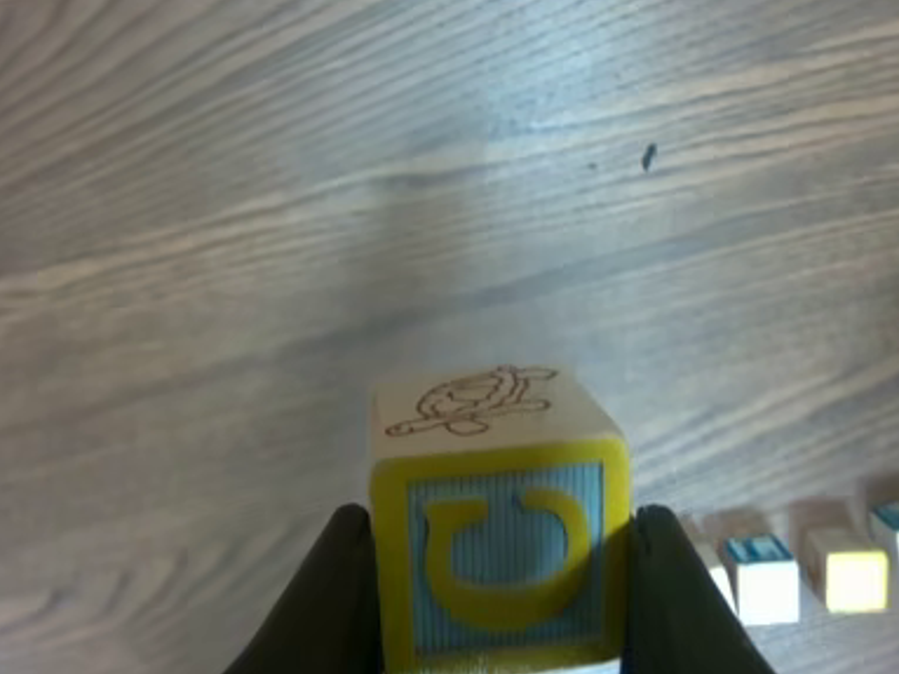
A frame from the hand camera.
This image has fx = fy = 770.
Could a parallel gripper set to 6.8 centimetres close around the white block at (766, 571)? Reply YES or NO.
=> YES.
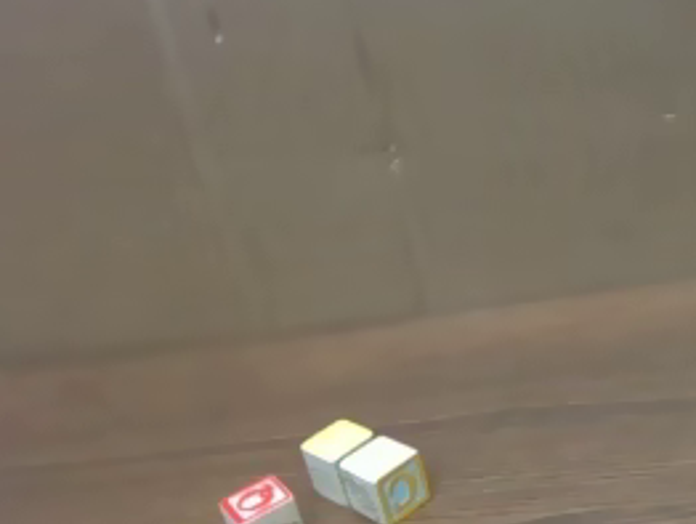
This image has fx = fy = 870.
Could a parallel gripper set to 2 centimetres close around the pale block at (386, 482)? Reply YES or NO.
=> NO.
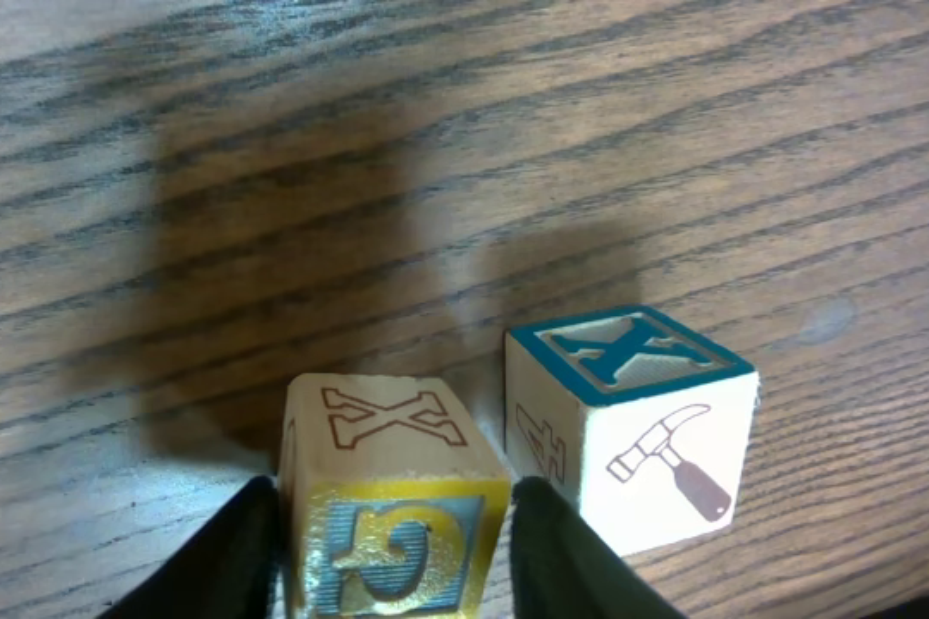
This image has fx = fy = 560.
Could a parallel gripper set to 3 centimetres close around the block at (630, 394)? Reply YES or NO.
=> NO.
